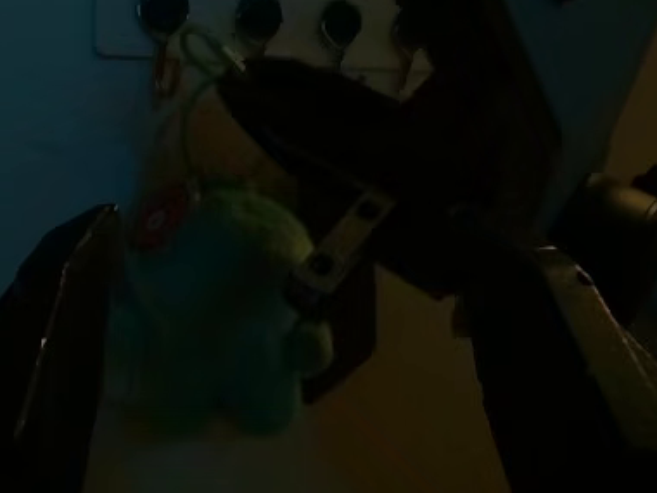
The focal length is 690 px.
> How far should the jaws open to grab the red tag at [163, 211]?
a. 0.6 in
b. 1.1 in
b.
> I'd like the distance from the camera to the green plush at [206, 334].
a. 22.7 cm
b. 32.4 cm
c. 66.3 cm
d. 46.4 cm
a.
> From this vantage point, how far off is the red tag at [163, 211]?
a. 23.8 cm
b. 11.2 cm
a.
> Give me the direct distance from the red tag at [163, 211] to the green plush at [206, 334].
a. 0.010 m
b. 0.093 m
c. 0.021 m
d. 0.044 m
d.
